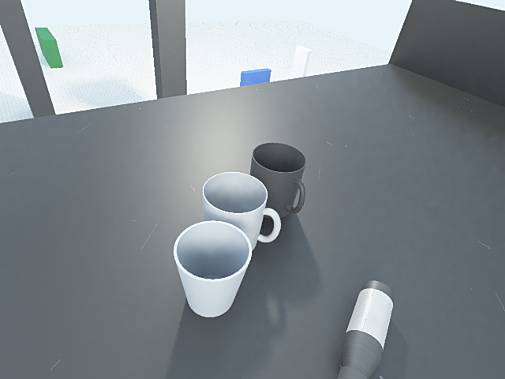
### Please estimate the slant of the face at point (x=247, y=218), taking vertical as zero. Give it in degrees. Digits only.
0

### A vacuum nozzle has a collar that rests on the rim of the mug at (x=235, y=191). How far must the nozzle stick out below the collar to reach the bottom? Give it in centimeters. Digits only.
9

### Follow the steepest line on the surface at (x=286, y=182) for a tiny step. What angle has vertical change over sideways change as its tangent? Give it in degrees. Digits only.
89

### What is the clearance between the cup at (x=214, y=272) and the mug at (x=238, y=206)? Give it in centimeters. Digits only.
2

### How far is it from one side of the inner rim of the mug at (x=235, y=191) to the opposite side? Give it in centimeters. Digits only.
9

